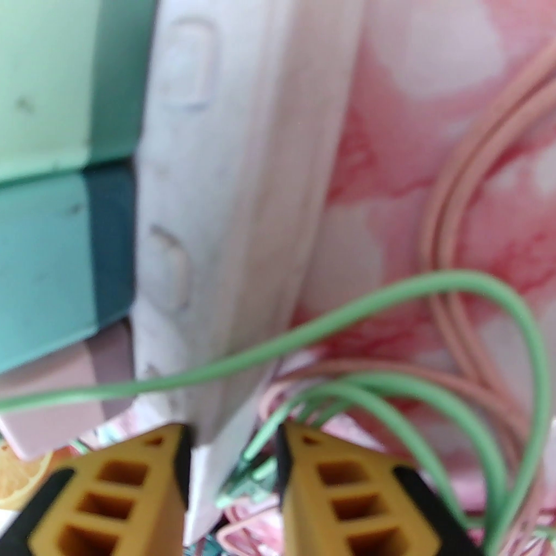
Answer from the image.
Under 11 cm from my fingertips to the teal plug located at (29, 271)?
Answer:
Yes.
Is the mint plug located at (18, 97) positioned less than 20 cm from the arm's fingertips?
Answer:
Yes.
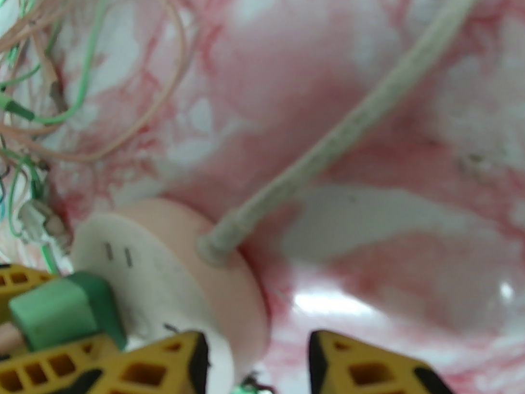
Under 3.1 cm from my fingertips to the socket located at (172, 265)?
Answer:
No.
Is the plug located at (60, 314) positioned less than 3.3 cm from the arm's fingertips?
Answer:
No.
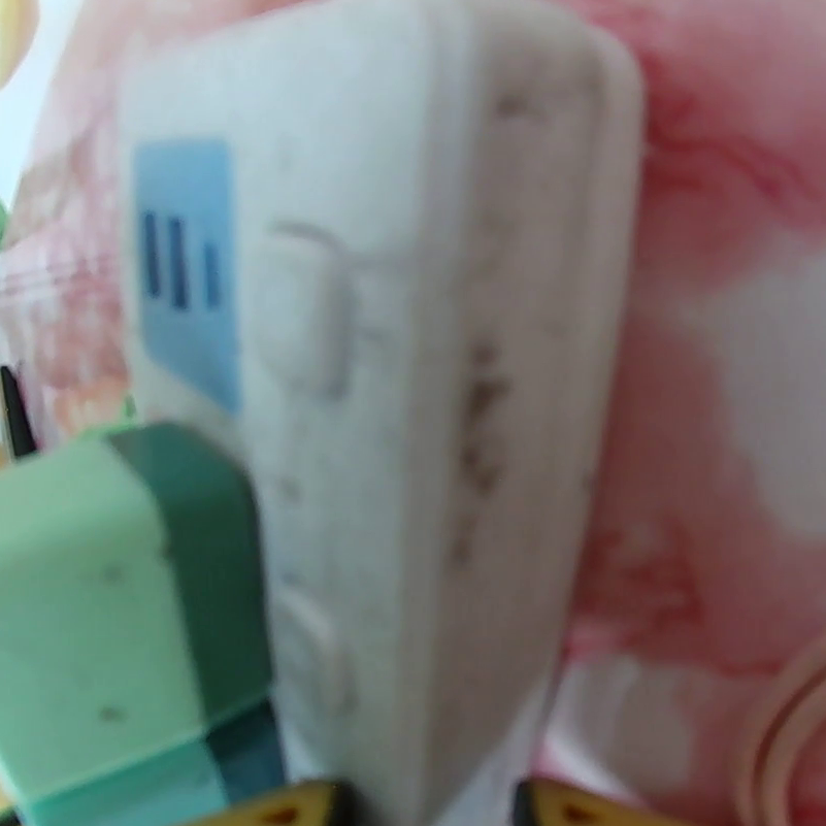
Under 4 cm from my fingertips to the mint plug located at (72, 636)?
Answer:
No.
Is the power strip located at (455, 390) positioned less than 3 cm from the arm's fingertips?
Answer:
No.
